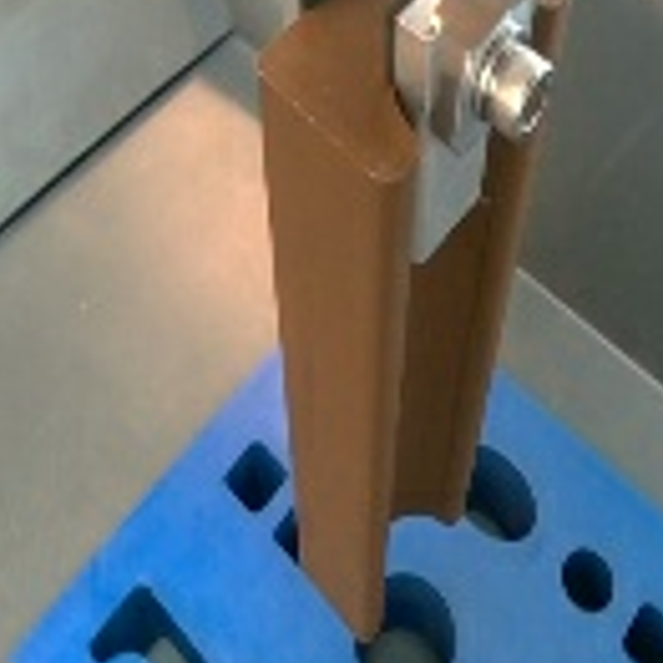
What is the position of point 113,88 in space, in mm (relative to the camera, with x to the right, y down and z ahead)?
(-152, -128, 553)

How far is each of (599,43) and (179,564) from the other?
0.287 m

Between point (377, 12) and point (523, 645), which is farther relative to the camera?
point (523, 645)

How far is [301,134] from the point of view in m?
0.128

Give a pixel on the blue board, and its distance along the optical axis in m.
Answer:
(215, 544), 0.359 m

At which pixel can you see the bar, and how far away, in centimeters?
[356, 341], 14.9 centimeters

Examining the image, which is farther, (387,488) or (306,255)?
(387,488)

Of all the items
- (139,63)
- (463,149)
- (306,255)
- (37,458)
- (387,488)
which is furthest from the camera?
(139,63)

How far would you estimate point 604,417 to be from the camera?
1.446 ft

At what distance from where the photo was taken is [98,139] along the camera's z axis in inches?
21.64

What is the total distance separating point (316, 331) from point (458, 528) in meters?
0.219

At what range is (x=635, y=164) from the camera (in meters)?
0.417

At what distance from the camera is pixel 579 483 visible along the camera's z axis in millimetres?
368

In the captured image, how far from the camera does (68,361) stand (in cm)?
46.9

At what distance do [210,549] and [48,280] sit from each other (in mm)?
211

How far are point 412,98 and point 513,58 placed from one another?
0.016 meters

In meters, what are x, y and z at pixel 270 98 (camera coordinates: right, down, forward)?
(-0.010, -0.029, 0.130)

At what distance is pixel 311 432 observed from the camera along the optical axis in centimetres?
18.6

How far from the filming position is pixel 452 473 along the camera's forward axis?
22.6 cm
